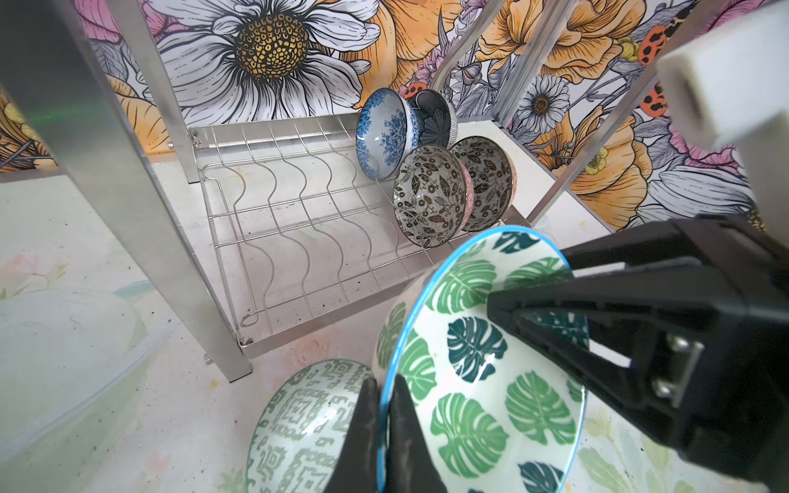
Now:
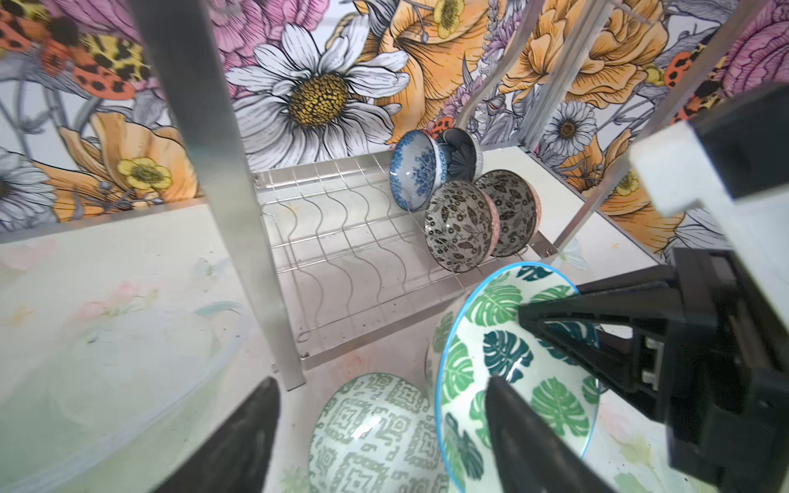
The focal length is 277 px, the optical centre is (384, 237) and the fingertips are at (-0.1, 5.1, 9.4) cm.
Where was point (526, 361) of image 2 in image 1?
[499, 352]
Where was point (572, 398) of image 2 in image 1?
[554, 396]
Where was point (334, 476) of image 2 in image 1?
[281, 479]
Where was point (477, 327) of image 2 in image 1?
[440, 316]
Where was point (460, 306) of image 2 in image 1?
[418, 292]
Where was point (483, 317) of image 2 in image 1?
[447, 302]
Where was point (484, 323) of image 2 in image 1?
[448, 309]
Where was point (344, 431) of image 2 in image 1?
[295, 426]
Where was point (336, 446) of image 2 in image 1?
[285, 443]
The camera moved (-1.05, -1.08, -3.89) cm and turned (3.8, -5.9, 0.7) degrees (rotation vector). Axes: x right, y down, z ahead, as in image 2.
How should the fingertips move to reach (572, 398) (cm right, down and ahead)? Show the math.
Same point in image 1: (554, 396)
Lens distortion: small
Corrected for the turn = (554, 396) rotated by (-3.8, 5.9, -0.7) degrees = (607, 432)
Shift in x = 607 − 572 = 35 px
Pixels from centre = 607 − 384 = 223 px
Depth = (focal length × move right − pixels from centre × move ahead) ÷ shift = (277 × (-1.05) − 223 × (-3.89)) ÷ 35 = (-290.85 − (-867.47)) ÷ 35 = 576.62 ÷ 35 = 16.5 cm
Right of the camera ≈ 11.2 cm
Down from the camera ≈ 9.0 cm
Offset = (right, down, depth) − fingertips = (11.2, 9.0, 16.5) − (-0.1, 5.1, 9.4) = (11.3, 3.9, 7.1) cm
Between the fingers? no
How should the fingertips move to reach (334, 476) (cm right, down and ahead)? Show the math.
Same point in image 1: (281, 479)
Lens distortion: small
Corrected for the turn = (281, 479) rotated by (-3.8, 5.9, -0.7) degrees = (310, 506)
Shift in y = 506 − 476 = 30 px
Pixels from centre = 506 − 237 = 269 px
Depth = (focal length × move down − pixels from centre × move ahead) ÷ shift = (277 × (-1.08) − 269 × (-3.89)) ÷ 30 = (-299.16 − (-1046.41)) ÷ 30 = 747.25 ÷ 30 = 24.9 cm
Right of the camera ≈ -4.5 cm
Down from the camera ≈ 20.1 cm
Offset = (right, down, depth) − fingertips = (-4.5, 20.1, 24.9) − (-0.1, 5.1, 9.4) = (-4.4, 15.0, 15.5) cm
Between the fingers? no
